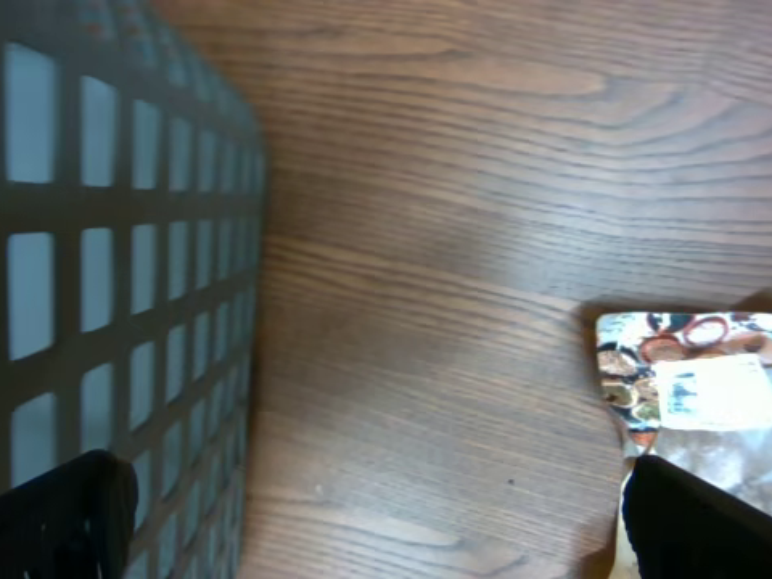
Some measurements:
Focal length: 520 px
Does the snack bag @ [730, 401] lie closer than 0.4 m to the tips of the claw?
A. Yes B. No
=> A
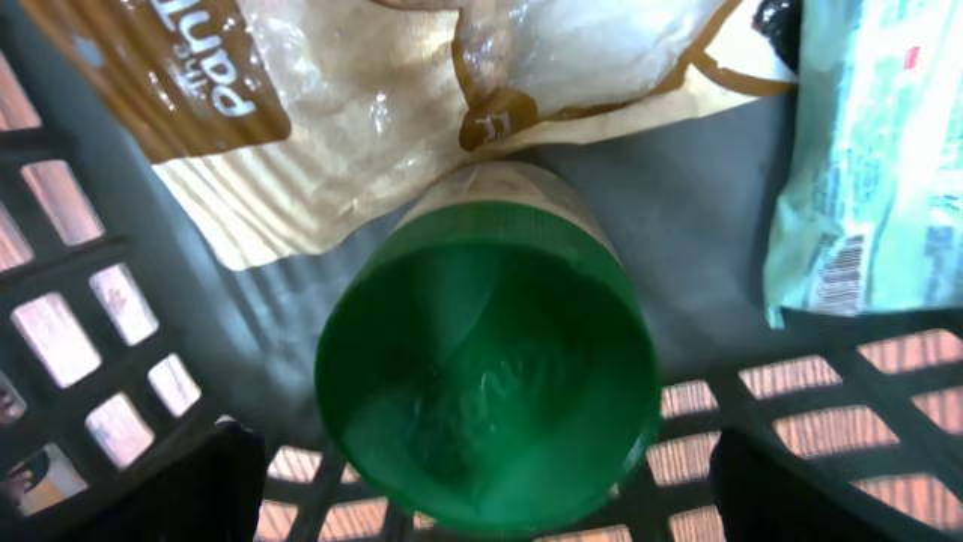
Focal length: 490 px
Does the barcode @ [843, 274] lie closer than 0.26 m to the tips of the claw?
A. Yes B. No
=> A
